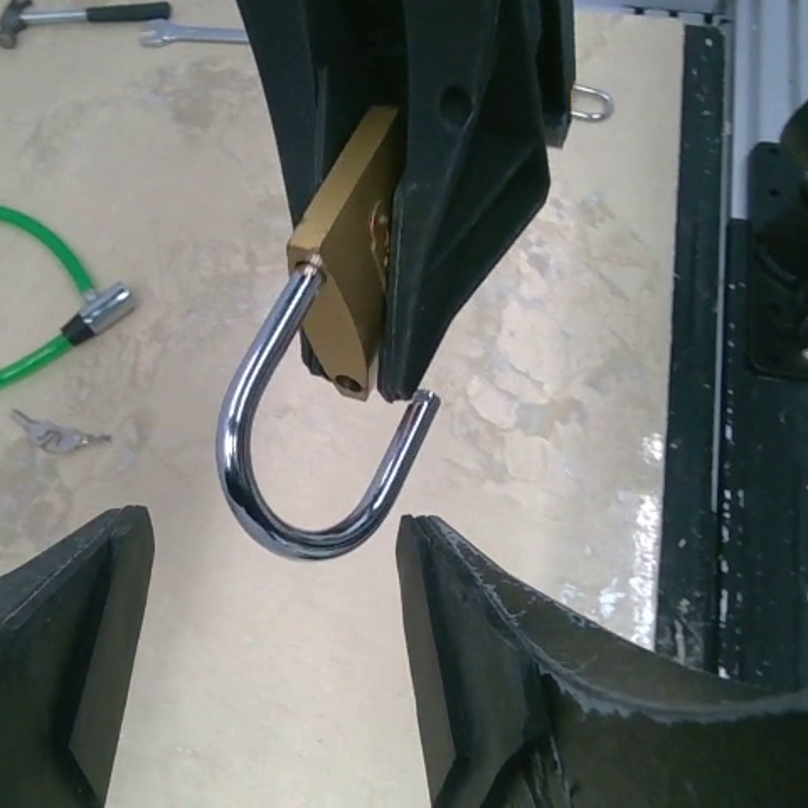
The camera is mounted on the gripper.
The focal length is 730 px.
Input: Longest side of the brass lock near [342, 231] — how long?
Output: About 6.3 centimetres
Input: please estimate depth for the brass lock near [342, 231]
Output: About 17.4 centimetres
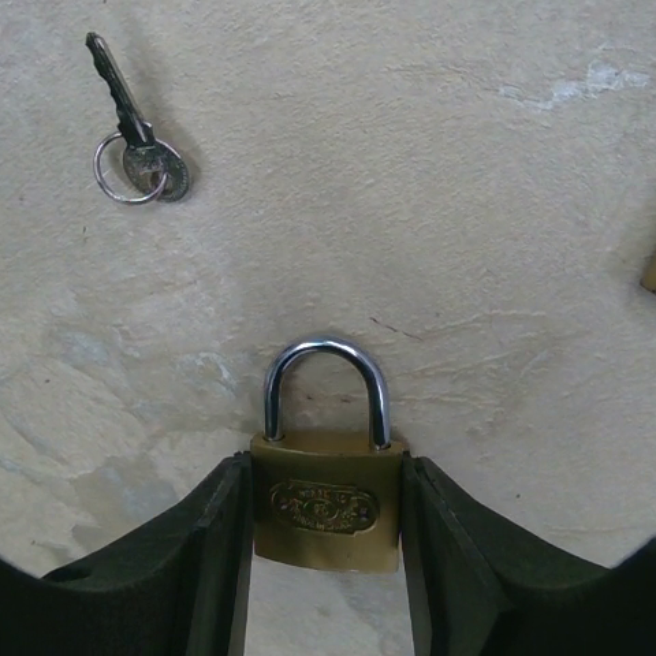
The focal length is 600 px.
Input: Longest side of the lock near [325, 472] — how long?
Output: About 5.6 centimetres
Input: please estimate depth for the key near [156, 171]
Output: About 12.7 centimetres
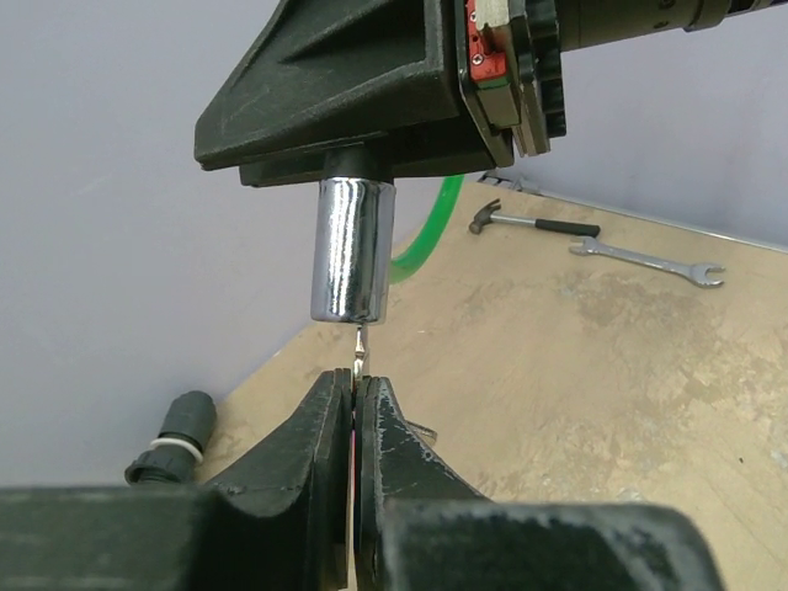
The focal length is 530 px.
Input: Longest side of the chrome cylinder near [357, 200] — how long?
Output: About 3.8 centimetres
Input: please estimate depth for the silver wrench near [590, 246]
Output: About 64.9 centimetres
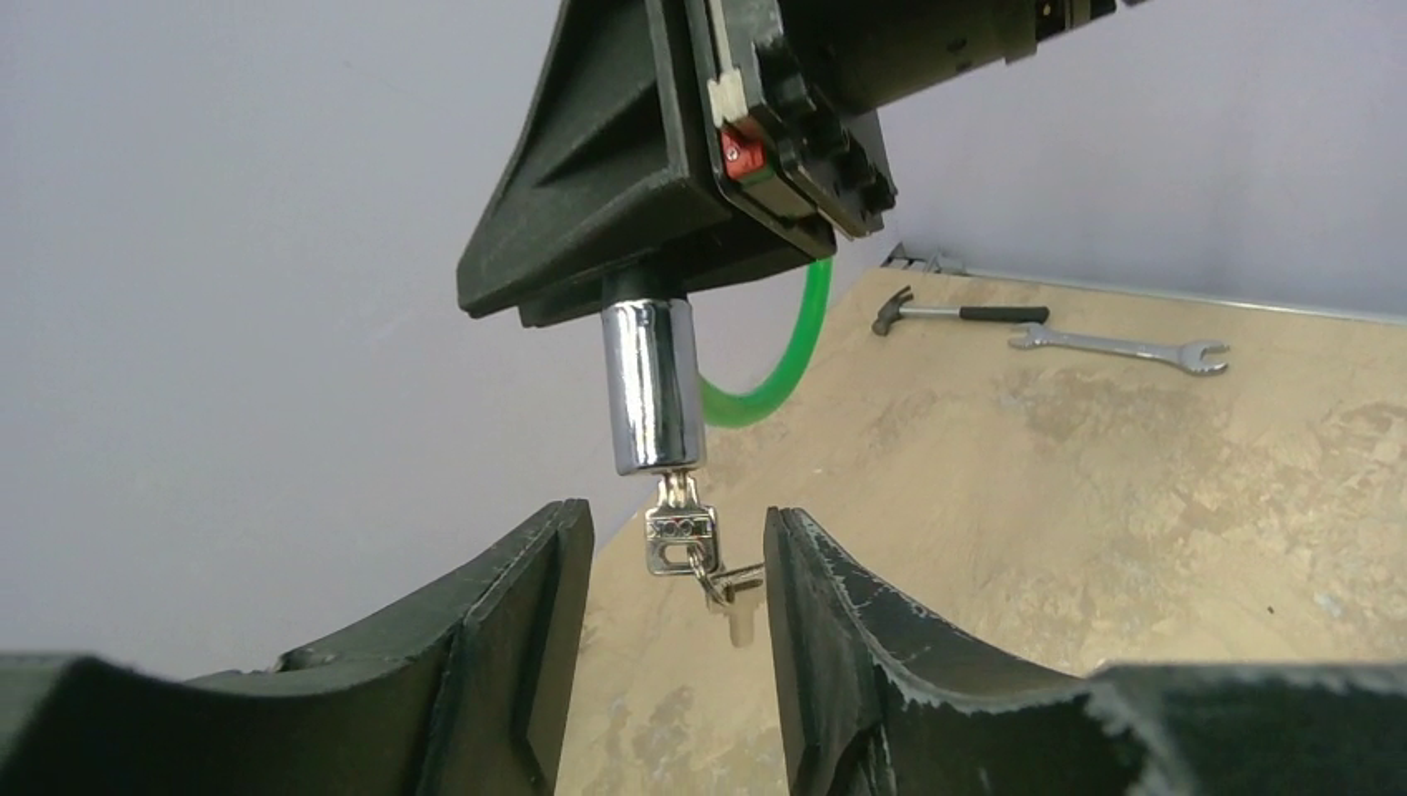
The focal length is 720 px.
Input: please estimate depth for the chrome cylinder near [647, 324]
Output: About 16.5 centimetres
